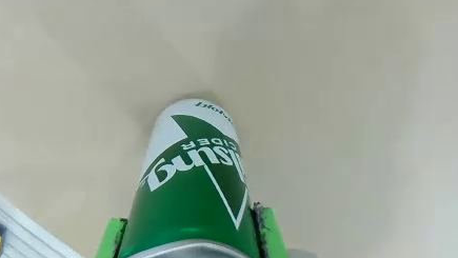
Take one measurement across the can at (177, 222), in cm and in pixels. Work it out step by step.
Physical span ≈ 4.4 cm
Edges: (124, 233), (250, 209)
Span in pixels = √((250 − 124)² + (233 − 209)²) = 128 px
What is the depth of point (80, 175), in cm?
27.5
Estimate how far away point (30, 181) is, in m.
0.28
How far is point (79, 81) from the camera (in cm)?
24.1
